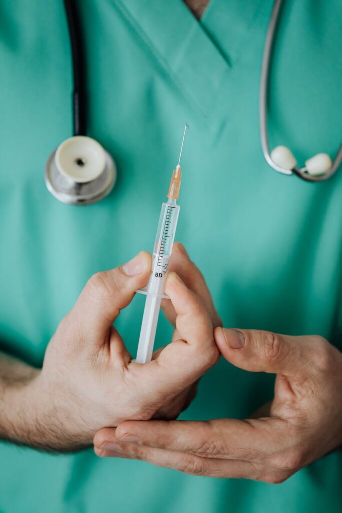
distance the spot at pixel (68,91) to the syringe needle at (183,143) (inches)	3
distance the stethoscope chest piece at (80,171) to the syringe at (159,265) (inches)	3
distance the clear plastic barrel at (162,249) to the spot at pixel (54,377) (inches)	4
